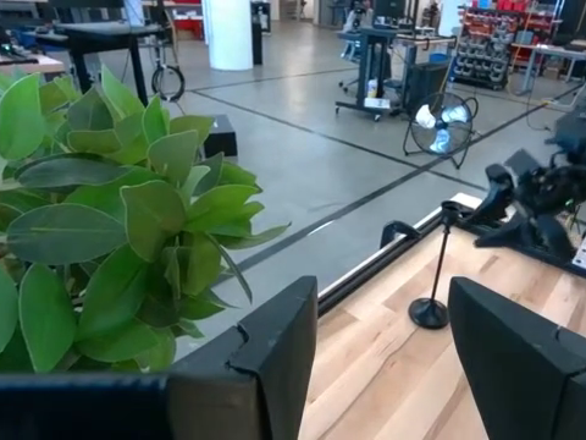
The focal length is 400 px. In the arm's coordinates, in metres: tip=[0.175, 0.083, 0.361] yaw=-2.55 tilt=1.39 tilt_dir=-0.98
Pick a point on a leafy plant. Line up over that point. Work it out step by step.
Leafy plant: at (103, 221)
Where the gripper would land: below the picture
Offset right in the picture ~ -0.096 m
Offset up in the picture ~ 0.033 m
Picture right, in the arm's axes = (cos(yaw), sin(yaw)) = (cos(-2.55), sin(-2.55)) = (-0.830, -0.558)
Picture up, in the arm's axes = (-sin(yaw), cos(yaw)) = (0.558, -0.830)
Move = offset right * picture right + offset up * picture up = -0.096 * (-0.830, -0.558) + 0.033 * (0.558, -0.830) = (0.098, 0.026) m
New position = tip + move = (0.175, 0.083) + (0.098, 0.026) = (0.273, 0.109) m
Length of the move = sqrt(0.098**2 + 0.026**2) = 0.101 m
Lined up before the move (within 0.02 m)? 0.101 >= 0.02, so no
